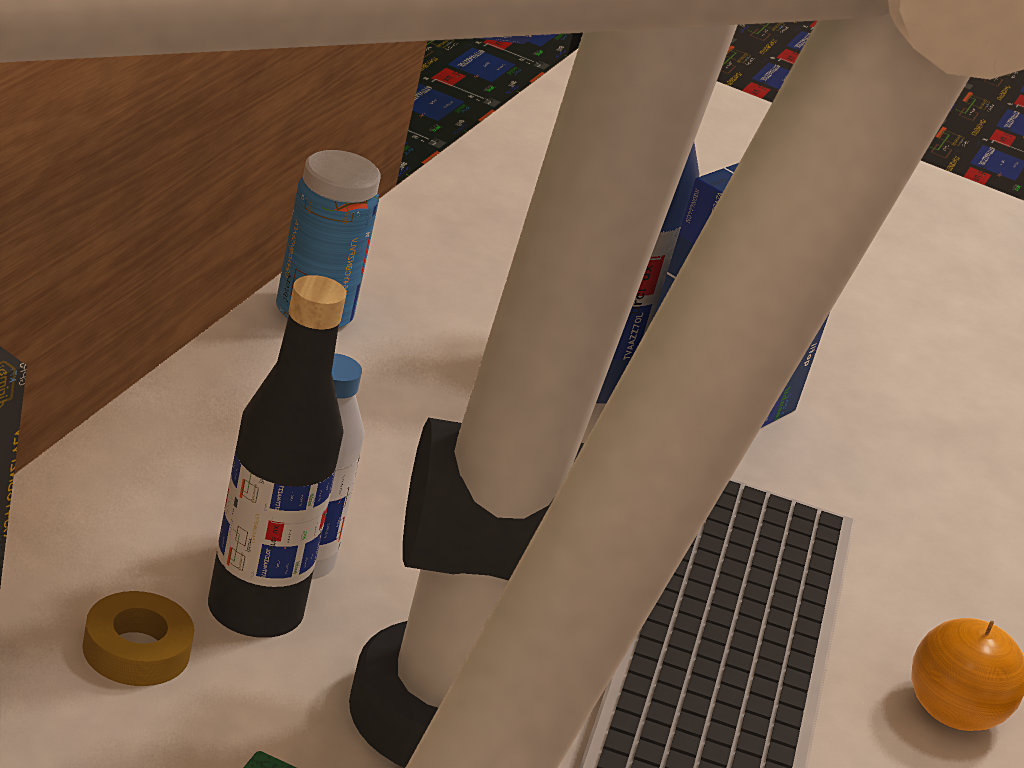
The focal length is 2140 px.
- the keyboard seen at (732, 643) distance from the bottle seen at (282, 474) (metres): 0.3
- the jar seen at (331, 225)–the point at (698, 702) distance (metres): 0.5
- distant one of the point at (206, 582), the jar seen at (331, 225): jar seen at (331, 225)
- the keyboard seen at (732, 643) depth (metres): 1.4
